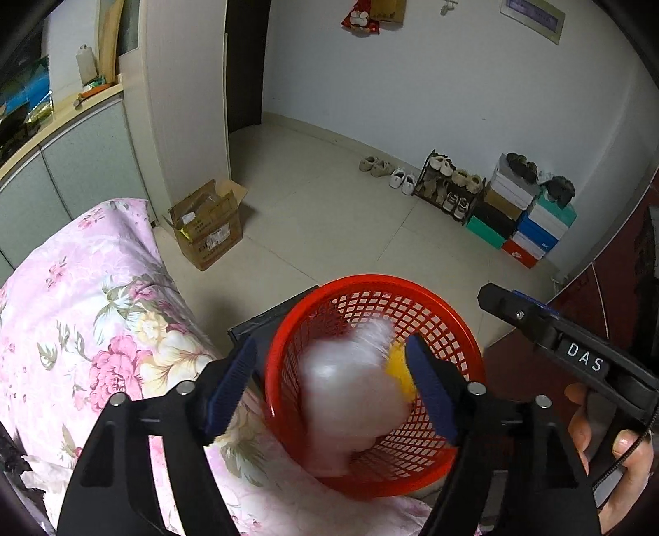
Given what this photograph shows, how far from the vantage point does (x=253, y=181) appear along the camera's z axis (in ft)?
4.579

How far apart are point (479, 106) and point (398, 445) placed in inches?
66.96

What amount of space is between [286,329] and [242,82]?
2.177m

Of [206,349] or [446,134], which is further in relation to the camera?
[446,134]

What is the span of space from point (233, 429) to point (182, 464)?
11.9cm

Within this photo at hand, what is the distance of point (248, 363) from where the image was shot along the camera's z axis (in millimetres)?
98

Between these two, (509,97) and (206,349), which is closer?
(206,349)

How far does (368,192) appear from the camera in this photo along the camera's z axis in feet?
4.853

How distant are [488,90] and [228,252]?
171.0 cm

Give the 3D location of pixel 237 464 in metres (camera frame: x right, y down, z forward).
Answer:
(-0.059, 0.122, 0.122)

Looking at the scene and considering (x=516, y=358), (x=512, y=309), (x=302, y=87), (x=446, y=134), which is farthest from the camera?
(x=302, y=87)

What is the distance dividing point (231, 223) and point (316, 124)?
1.348 metres

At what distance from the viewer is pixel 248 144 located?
66.36 inches

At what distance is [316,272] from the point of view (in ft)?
3.515

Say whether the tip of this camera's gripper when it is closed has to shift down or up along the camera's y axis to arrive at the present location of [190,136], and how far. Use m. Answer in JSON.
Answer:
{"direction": "up", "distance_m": 0.532}

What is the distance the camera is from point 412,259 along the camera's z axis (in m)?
1.206

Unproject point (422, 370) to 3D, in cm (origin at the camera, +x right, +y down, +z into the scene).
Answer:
(3.7, 3.8, 9.1)

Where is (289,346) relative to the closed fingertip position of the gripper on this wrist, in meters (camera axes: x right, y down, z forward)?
(-0.033, 0.027, 0.078)

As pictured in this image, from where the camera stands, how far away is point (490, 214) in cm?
130.3

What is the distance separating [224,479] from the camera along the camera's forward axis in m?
0.113

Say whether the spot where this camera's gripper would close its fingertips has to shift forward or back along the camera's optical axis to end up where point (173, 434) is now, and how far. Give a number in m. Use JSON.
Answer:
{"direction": "back", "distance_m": 0.082}

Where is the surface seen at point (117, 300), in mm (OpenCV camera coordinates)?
(-192, 24, 170)

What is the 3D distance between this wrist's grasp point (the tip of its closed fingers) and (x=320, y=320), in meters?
0.125

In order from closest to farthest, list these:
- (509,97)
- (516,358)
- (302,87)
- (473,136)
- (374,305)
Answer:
(374,305)
(516,358)
(509,97)
(473,136)
(302,87)

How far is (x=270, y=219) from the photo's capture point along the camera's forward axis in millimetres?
1223

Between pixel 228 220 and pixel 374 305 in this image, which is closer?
pixel 374 305

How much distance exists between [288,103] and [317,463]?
231.8cm
